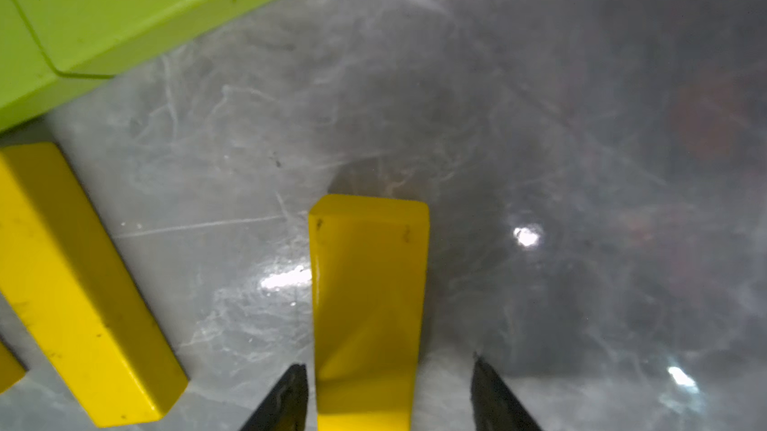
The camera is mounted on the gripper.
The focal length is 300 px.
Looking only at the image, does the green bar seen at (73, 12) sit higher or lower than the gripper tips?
higher
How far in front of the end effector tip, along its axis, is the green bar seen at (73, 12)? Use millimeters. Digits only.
14
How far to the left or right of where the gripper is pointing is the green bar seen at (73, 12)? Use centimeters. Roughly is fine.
left by 7
